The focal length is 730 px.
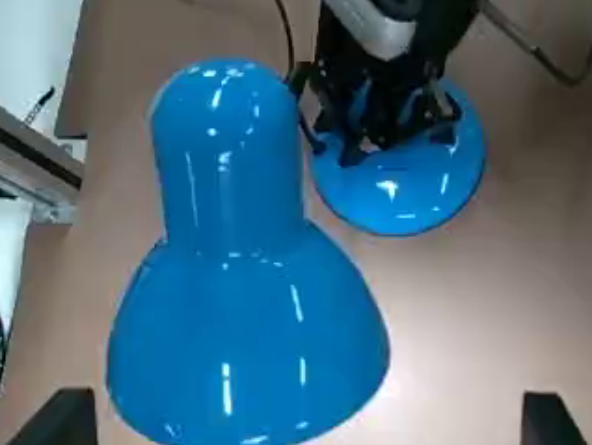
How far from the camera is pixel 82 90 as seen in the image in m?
0.645

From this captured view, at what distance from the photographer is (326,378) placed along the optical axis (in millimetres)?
262

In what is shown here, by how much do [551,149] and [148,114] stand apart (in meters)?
0.337

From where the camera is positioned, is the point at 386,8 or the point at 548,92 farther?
the point at 548,92

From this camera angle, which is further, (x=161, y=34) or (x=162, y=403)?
(x=161, y=34)

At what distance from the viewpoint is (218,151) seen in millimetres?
245

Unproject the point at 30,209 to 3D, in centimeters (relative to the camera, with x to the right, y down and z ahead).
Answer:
(-22.3, -1.2, 62.8)

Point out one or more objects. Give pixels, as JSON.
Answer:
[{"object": "lampshade", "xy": [241, 308]}]

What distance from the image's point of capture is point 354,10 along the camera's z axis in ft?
1.183

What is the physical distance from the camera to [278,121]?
0.253m

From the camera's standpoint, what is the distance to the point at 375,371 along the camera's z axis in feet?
0.913

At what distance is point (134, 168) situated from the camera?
0.615m

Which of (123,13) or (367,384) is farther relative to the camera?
(123,13)

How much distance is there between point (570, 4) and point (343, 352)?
0.436 meters

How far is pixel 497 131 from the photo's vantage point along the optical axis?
1.835 ft

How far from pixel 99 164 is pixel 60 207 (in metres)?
0.049

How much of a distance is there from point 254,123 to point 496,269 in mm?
339

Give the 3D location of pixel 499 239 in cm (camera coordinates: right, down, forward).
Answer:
(15.4, 1.2, 53.9)
